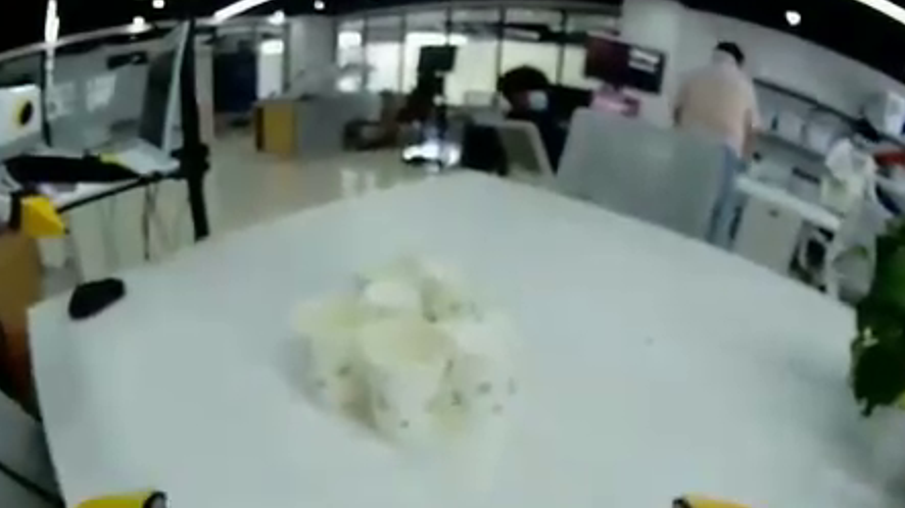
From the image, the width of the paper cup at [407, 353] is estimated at 57 millimeters.
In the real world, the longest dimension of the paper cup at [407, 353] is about 104 millimeters.
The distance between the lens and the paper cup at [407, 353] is 321 millimeters.
